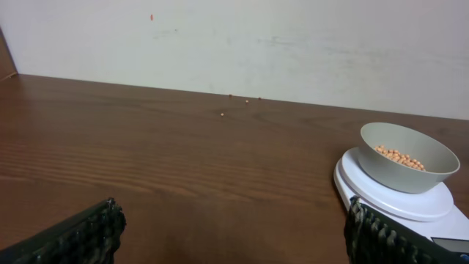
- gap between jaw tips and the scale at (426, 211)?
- 30.5 cm
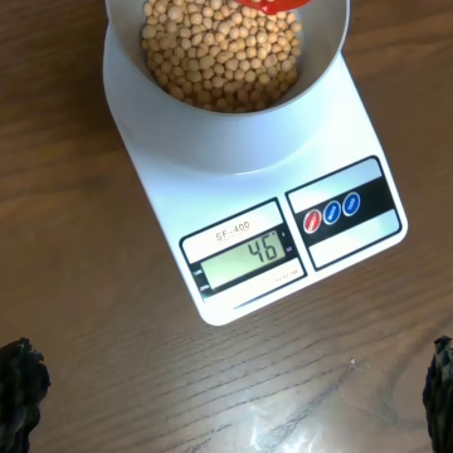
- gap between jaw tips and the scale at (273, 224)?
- 17.0 cm
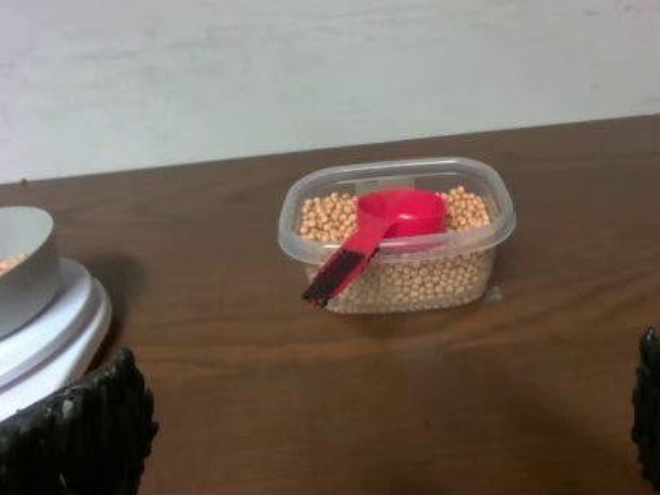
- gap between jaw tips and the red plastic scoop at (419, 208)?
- 26.5 cm
